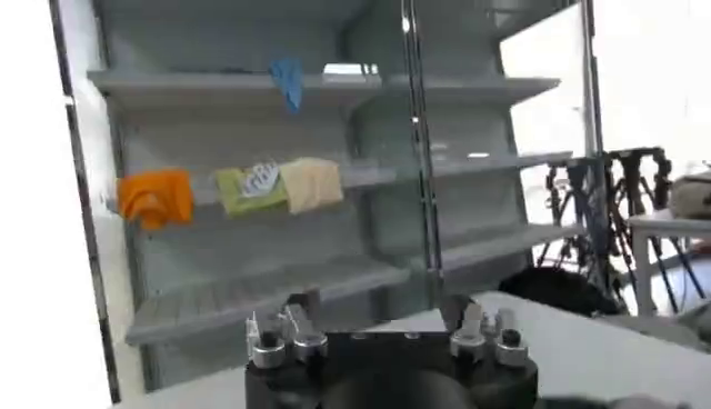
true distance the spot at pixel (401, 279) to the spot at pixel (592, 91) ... 5 ft.
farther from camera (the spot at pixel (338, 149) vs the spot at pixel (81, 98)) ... The spot at pixel (338, 149).
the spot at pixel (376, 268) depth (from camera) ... 5 ft.
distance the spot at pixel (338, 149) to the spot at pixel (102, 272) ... 3 ft.
